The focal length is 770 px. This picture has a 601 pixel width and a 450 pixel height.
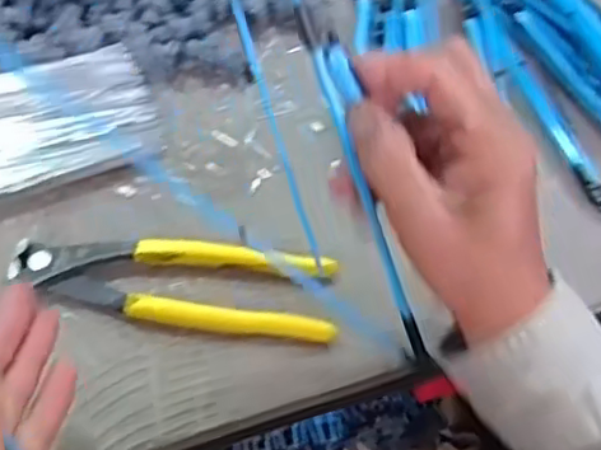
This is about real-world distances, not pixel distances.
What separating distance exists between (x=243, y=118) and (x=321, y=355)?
16.7 cm

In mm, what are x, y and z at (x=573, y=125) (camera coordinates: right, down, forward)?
(170, -62, 491)

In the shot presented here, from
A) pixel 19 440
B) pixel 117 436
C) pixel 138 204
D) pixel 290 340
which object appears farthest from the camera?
pixel 138 204

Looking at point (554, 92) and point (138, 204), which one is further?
point (554, 92)

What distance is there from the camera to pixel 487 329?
1.027 ft

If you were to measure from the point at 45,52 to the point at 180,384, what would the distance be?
0.227m

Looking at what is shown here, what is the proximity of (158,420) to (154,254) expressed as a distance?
86 mm

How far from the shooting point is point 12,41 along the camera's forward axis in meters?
0.464

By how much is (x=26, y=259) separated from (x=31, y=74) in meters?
0.131

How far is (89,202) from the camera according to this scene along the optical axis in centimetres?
42.5

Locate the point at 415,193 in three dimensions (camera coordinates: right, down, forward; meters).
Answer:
(0.044, -0.012, 0.300)

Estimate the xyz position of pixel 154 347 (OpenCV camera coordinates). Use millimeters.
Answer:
(-73, 62, 384)

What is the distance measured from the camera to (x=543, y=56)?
517mm

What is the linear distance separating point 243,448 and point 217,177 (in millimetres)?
516

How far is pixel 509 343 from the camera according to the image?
315 mm

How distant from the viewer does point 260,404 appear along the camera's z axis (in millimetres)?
377

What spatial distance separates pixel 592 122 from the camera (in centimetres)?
49.1

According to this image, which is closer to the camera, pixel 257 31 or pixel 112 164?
pixel 112 164

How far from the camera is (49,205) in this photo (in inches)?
16.55

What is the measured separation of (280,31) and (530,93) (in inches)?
6.63

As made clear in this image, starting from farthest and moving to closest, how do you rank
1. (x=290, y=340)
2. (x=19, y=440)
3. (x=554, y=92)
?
(x=554, y=92) > (x=290, y=340) > (x=19, y=440)

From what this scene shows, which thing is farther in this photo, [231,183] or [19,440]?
[231,183]

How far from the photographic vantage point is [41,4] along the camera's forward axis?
48.3 centimetres
